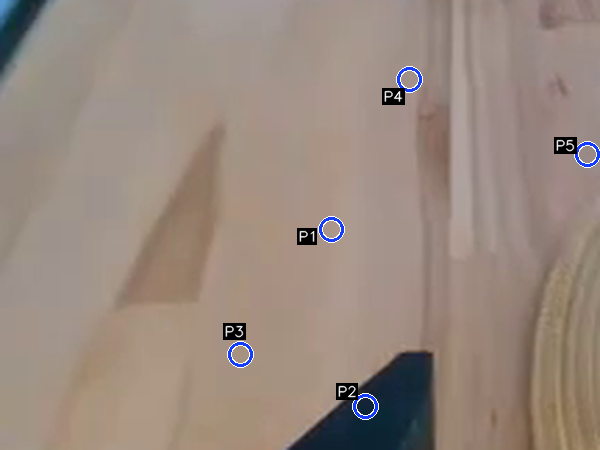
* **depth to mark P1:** 36 centimeters
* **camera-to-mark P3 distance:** 32 centimeters
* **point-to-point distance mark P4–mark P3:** 17 centimeters
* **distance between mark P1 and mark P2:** 27 centimeters
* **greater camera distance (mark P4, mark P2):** mark P4
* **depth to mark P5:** 36 centimeters
